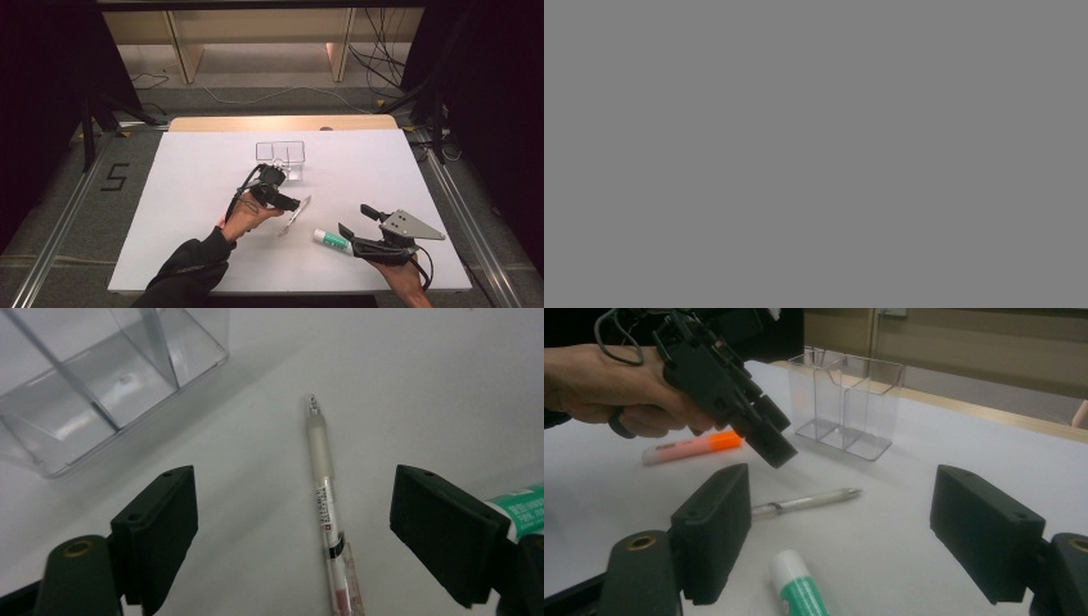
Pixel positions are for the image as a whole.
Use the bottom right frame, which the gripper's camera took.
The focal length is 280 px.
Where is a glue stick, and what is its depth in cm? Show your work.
Pixel: (800, 592)
Opposite edges: (779, 596), (812, 580)
Span in the image = √((812 - 779)² + (596 - 580)²) = 37 px
Actual span ≈ 2.4 cm
Depth = focal length × actual span / span in the image = 280 × 2.4 / 37 = 18.2 cm
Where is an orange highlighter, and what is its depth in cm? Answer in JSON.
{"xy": [695, 448], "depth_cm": 35.1}
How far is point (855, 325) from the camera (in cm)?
180.7
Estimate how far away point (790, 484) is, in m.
0.30
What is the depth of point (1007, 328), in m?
1.35
